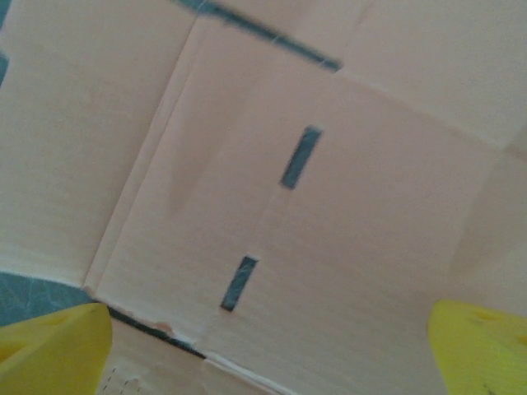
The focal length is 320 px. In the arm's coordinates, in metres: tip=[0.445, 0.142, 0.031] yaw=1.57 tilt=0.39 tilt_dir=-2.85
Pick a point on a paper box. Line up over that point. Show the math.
Paper box: pixel (345, 247)
Spot straight below the gripper: (272, 300)
Gap right in the picture: about 0.023 m
Gap up in the picture: about 0.018 m
Picture right, in the arm's axes = (cos(yaw), sin(yaw)) = (cos(1.57), sin(1.57)) = (0.001, 1.000)
Picture up, in the arm's axes = (-sin(yaw), cos(yaw)) = (-1.000, 0.001)
Move = gap right * picture right + gap up * picture up = 0.023 * (0.001, 1.000) + 0.018 * (-1.000, 0.001) = (-0.018, 0.023) m
Goal = tip + move = (0.445, 0.142) + (-0.018, 0.023) = (0.427, 0.165) m
Length of the move = sqrt((-0.018)^2 + 0.023^2) = 0.029 m
Lined up to begin with (within 0.02 m)? 0.029 >= 0.02, so no
